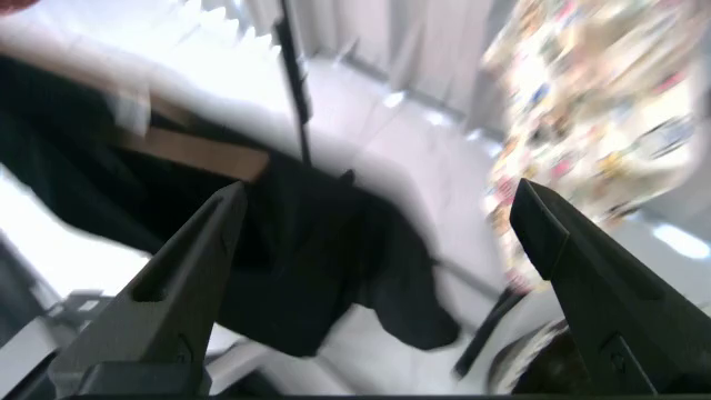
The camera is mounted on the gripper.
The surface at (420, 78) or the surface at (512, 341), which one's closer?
the surface at (512, 341)

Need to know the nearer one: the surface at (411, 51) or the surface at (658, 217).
the surface at (658, 217)

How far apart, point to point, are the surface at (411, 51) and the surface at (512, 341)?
3.8 feet

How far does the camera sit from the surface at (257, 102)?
5.6 feet

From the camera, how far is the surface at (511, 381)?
2.2 feet

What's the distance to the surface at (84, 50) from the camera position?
6.5 feet

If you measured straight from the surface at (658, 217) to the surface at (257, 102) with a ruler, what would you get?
5.5 feet

